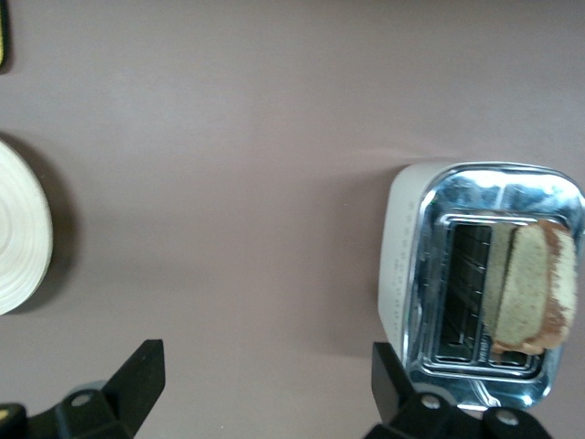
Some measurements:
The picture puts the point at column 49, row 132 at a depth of 52.6 centimetres.
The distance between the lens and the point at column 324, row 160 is 50.3 centimetres.
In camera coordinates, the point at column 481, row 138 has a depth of 48.2 centimetres.
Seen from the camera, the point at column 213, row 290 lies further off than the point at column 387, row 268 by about 9.4 centimetres.
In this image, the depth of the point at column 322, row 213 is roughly 51.6 centimetres.
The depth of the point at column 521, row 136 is 47.8 centimetres.
